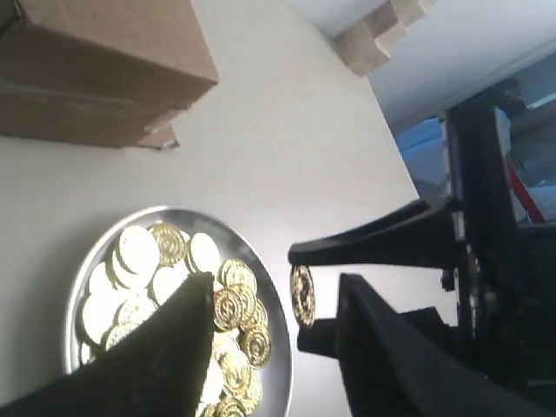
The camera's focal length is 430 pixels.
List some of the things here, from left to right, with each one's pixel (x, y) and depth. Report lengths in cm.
brown cardboard box: [93, 72], 23.5 cm
round metal tray: [276, 377], 35.9 cm

